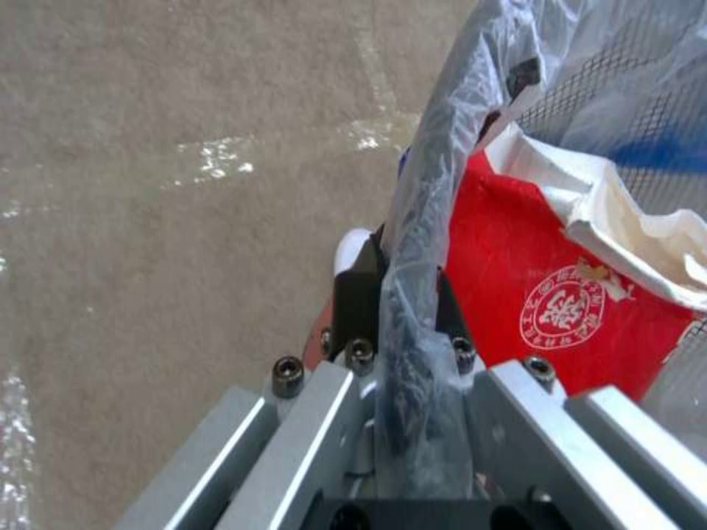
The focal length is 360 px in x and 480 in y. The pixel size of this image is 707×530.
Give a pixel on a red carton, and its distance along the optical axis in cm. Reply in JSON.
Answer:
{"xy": [544, 295], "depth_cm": 15.6}

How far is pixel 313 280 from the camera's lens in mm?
478

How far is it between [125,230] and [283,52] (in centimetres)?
31.6

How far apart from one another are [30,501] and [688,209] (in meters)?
0.482

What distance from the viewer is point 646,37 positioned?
14.3 centimetres

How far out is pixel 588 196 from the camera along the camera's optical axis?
0.503 feet

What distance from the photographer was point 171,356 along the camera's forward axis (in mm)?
380

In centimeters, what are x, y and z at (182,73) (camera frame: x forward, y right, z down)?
(47.9, -22.7, -19.0)

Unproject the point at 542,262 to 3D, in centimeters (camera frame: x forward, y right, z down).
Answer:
(15.3, 8.1, 0.0)

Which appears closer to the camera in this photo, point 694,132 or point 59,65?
point 694,132

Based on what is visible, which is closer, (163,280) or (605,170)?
(605,170)

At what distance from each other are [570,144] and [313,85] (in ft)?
1.536

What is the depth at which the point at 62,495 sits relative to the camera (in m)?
0.312

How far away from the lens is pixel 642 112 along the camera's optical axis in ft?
0.522

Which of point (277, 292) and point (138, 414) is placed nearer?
point (138, 414)

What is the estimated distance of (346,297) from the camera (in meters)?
0.109

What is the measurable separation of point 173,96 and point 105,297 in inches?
8.36

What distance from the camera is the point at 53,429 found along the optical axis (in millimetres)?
322
